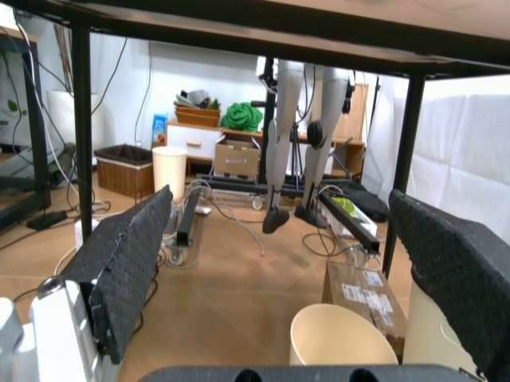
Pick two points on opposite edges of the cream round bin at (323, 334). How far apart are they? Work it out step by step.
Physical size: about 21.1 cm
Edge pixels: (290, 334), (381, 334)
Size in the image = 381 - 290 = 91 px
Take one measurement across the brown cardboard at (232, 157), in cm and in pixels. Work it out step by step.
Physical size: about 35.1 cm
Edge pixels: (215, 156), (257, 160)
Size in the image = sqrt((257 - 215)^2 + (160 - 156)^2) = 42 px
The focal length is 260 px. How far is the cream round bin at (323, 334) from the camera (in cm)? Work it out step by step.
Depth = focal length * physical size / size in the image = 260 * 21.1 / 91 = 60.3 cm
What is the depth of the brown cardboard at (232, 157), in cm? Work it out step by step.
Depth = focal length * physical size / size in the image = 260 * 35.1 / 42 = 217.3 cm
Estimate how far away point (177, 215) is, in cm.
156.4
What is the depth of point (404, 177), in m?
0.955
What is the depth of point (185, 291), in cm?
110.7
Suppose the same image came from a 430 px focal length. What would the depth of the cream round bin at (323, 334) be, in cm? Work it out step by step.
Depth = focal length * physical size / size in the image = 430 * 21.1 / 91 = 99.7 cm
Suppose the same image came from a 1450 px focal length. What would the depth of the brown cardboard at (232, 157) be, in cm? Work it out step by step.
Depth = focal length * physical size / size in the image = 1450 * 35.1 / 42 = 1211.8 cm
